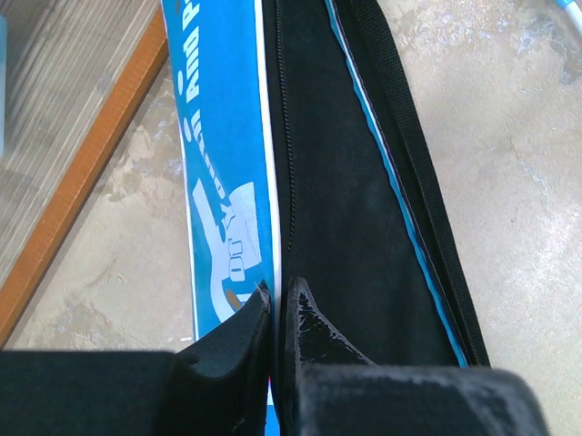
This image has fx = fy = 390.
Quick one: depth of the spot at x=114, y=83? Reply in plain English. That's 0.331 meters.
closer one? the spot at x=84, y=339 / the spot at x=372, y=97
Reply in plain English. The spot at x=372, y=97 is in front.
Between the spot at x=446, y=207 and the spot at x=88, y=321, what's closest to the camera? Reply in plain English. Looks like the spot at x=446, y=207.
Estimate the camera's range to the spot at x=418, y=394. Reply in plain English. Somewhere near 0.032 meters.
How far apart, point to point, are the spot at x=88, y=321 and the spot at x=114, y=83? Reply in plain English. Looks like 0.199 meters.
